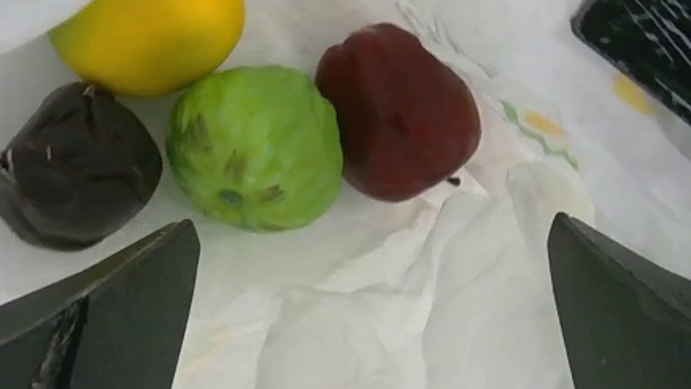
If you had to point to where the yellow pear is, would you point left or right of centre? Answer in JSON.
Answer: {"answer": "left"}
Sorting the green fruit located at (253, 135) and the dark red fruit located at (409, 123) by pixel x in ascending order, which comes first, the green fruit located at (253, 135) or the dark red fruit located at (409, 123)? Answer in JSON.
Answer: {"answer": "the green fruit"}
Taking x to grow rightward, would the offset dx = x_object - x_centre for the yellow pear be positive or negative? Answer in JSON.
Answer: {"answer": "negative"}
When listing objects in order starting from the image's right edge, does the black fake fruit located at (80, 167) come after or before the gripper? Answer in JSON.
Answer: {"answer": "after"}
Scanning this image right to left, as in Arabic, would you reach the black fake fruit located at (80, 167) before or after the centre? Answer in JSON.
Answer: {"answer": "after"}
